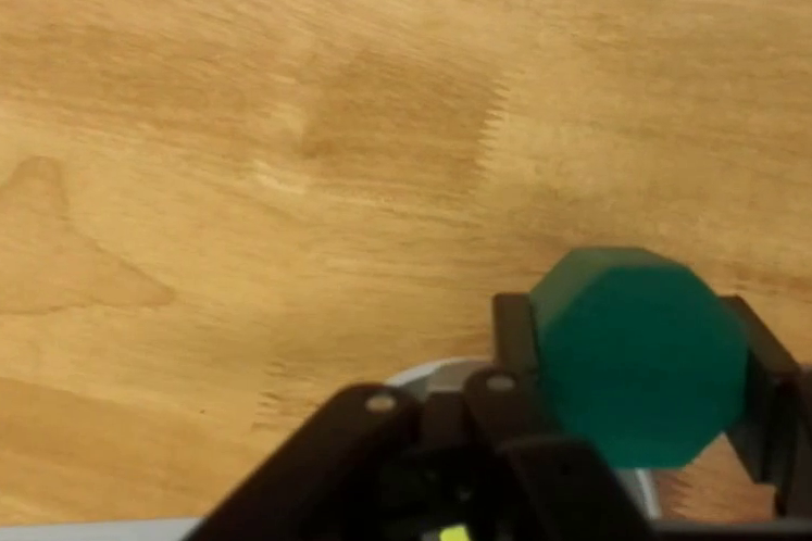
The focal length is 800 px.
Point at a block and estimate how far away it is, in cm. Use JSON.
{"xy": [642, 369], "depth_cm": 14.0}
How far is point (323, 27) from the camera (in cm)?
25.0
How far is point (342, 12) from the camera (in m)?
0.25
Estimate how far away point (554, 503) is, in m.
0.09
